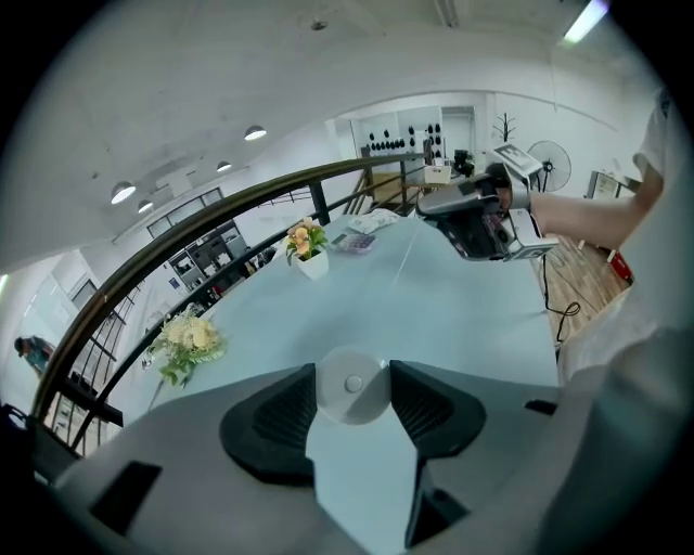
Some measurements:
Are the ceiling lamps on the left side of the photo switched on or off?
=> The ceiling lamps on the left are switched on.
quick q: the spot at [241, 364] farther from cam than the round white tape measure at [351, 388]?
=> Yes.
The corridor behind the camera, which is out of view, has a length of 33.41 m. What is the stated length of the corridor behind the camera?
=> 33.41 m
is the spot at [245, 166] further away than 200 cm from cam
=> Yes.
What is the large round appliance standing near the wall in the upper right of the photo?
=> An electric fan
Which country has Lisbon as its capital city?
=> Lisbon is the capital city of Portugal.
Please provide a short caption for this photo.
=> A gripper holds a round white object above a pale table beside a railing in a bright, spacious interior.
